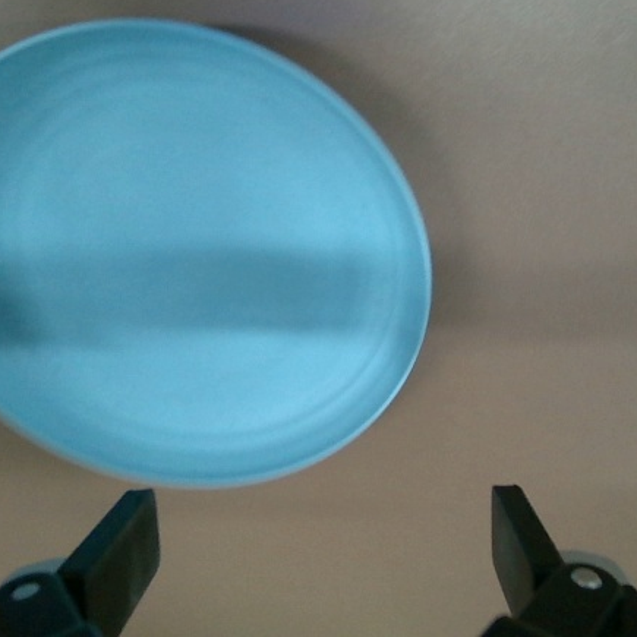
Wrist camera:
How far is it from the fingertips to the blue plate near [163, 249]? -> 13.0 centimeters
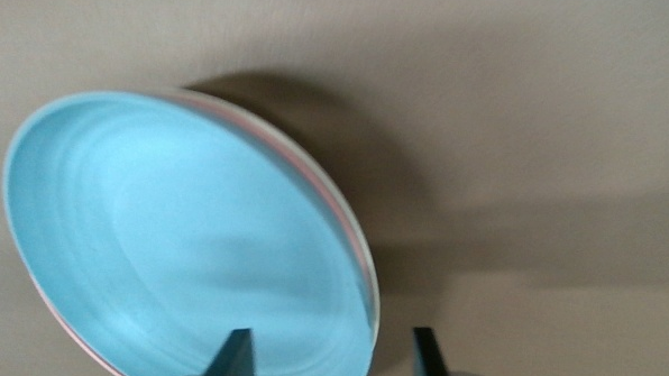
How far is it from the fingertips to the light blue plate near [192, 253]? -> 10.2 centimeters
